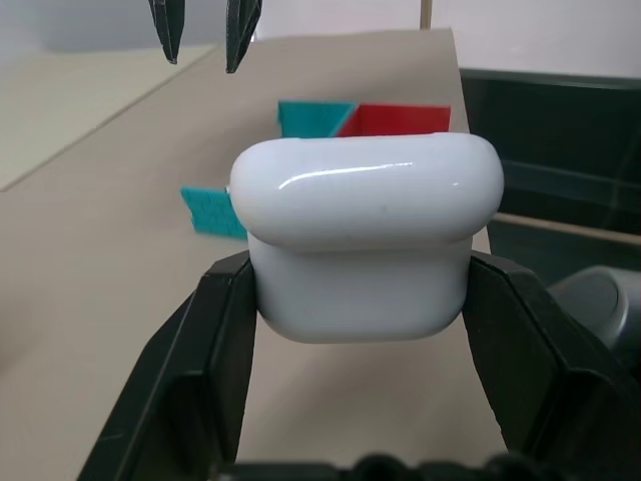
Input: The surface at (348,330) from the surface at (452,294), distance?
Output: About 2.4 centimetres
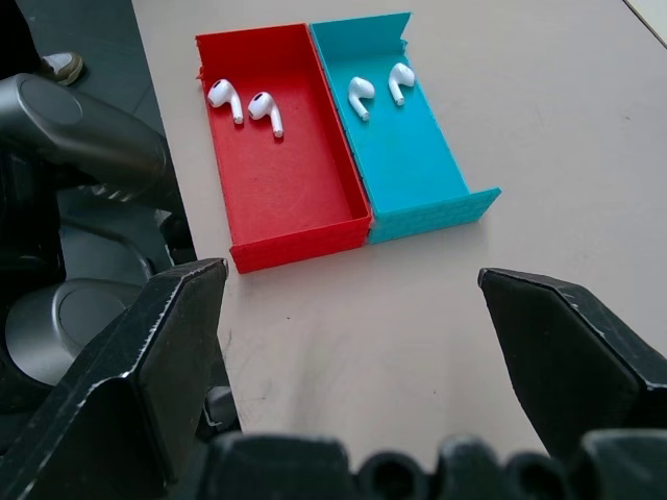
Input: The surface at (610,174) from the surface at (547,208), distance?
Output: About 5.7 centimetres
